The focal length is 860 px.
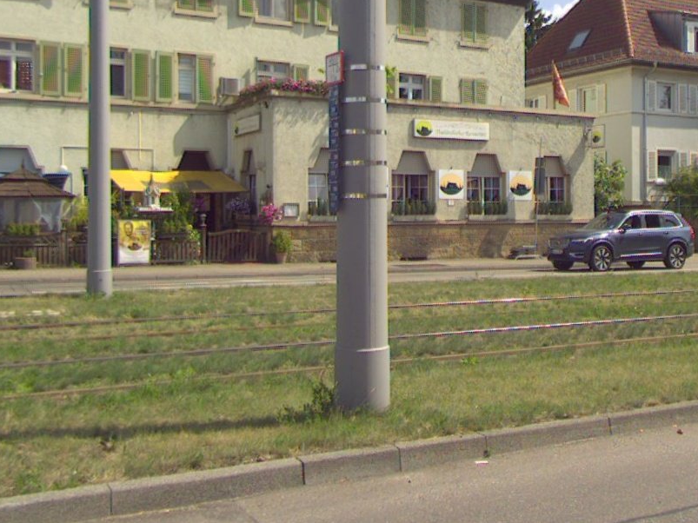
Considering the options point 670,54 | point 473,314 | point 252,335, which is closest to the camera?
point 252,335

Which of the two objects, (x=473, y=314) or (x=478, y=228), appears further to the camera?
(x=478, y=228)

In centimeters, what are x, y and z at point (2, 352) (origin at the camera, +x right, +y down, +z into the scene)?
(-333, 83, 866)

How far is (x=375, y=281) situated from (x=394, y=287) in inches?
354

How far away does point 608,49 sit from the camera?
3841 cm

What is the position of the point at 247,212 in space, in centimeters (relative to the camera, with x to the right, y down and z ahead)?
(-321, -153, 2760)

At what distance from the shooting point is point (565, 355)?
25.5 ft

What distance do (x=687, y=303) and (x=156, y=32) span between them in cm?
2129

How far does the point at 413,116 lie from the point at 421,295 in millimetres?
15116

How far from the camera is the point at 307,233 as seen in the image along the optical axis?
26637 millimetres

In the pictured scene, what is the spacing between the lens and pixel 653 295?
13.4m

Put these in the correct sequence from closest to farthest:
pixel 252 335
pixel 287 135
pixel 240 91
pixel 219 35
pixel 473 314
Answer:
pixel 252 335 < pixel 473 314 < pixel 287 135 < pixel 240 91 < pixel 219 35

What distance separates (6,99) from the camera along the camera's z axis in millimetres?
27006

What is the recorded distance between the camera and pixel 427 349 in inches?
331

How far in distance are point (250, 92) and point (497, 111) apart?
28.2 ft

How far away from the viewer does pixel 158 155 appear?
29.0 m

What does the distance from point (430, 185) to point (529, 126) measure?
4.63 m

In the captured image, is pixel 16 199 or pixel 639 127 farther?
pixel 639 127

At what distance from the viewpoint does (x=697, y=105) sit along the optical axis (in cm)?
4008

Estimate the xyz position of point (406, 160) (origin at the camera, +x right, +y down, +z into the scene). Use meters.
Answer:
(1.94, -3.24, 28.32)

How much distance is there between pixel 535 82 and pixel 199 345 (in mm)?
37826

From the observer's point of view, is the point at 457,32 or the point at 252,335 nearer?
the point at 252,335

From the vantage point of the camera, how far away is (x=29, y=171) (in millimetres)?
23844
